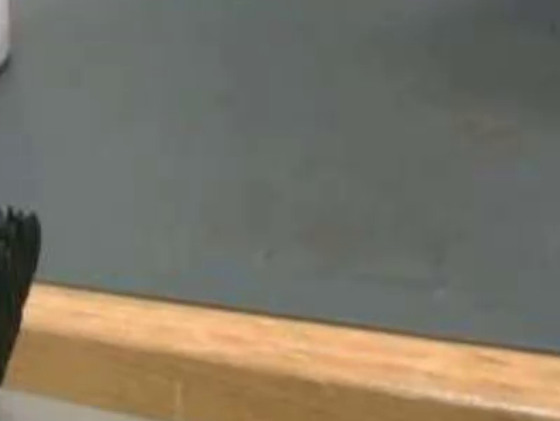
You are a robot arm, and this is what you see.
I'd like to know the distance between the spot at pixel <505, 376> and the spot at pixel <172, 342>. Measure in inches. 4.1 in
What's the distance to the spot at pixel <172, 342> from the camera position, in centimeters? 22.7 cm
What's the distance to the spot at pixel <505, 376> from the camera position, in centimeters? 20.4 cm
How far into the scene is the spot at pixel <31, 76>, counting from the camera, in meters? 0.430 m
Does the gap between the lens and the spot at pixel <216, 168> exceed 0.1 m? yep
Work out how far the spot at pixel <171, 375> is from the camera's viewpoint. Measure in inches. 8.9 in
